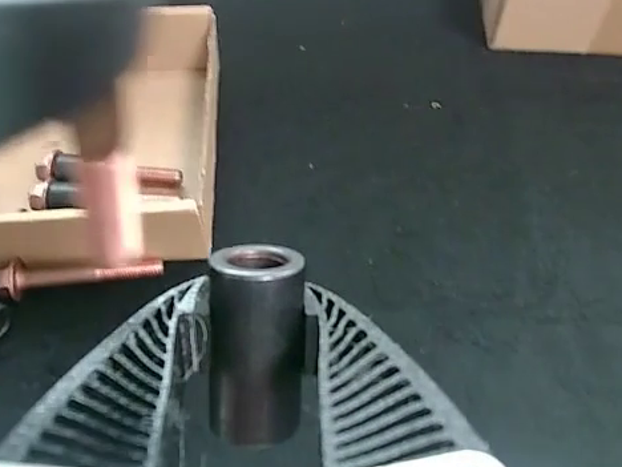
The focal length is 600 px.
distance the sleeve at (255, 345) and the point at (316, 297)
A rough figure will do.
2 cm
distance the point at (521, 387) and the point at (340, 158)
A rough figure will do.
15 cm
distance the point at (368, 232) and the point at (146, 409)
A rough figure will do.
22 cm
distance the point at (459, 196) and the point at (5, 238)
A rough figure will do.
22 cm
